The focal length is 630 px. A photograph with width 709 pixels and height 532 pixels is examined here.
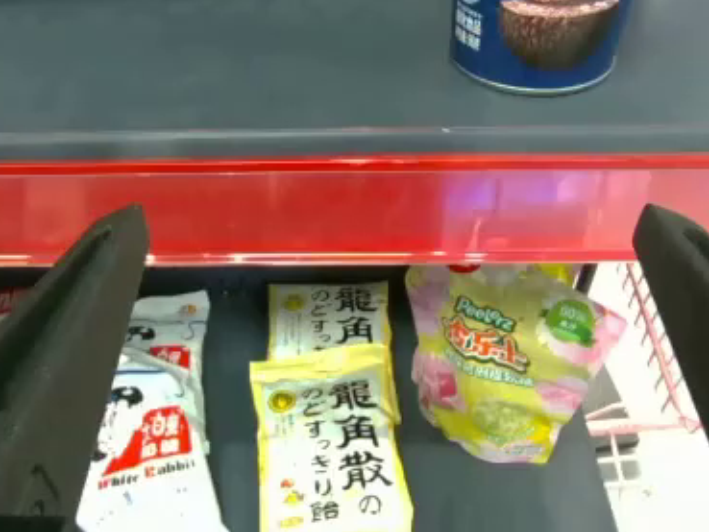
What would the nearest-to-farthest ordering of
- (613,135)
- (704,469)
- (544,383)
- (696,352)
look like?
(696,352)
(613,135)
(544,383)
(704,469)

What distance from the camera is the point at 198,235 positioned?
224 millimetres

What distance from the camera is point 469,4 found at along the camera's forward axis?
0.227m

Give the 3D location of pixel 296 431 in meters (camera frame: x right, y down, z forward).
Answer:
(-0.052, 0.147, 0.568)

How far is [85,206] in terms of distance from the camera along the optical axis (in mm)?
220

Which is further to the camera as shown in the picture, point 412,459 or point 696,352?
point 412,459

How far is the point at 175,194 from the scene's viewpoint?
218 mm

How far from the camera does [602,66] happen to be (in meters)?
0.232

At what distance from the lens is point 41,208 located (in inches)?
8.72

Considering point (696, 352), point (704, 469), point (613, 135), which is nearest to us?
point (696, 352)

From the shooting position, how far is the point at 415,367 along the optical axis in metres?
0.589

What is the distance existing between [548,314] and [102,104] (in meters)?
0.353

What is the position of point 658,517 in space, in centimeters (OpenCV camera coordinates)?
(51.8, 43.0, 110.4)

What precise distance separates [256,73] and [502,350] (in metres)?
0.320

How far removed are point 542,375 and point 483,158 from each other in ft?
1.023

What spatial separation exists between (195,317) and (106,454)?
0.172 metres

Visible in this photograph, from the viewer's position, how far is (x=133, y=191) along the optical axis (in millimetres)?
217

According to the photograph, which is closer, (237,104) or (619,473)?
(237,104)

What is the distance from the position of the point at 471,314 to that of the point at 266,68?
0.985 feet

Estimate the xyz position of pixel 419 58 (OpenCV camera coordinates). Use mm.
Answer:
(26, -85, 258)

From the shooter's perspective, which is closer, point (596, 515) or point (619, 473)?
point (596, 515)

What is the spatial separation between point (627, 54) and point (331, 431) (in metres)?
0.409

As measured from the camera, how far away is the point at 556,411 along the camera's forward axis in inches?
20.09
